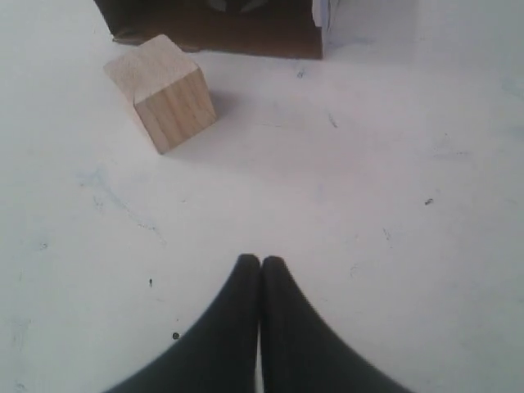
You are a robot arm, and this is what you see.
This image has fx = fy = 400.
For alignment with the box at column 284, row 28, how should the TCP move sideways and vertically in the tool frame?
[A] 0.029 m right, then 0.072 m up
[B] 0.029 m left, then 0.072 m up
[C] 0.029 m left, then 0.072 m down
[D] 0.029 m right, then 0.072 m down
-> [A] 0.029 m right, then 0.072 m up
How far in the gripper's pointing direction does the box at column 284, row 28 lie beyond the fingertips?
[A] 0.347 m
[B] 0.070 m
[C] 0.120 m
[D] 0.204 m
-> [A] 0.347 m
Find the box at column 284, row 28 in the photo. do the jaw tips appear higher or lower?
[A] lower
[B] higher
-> [A] lower
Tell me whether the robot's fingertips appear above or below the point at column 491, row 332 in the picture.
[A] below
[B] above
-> [B] above
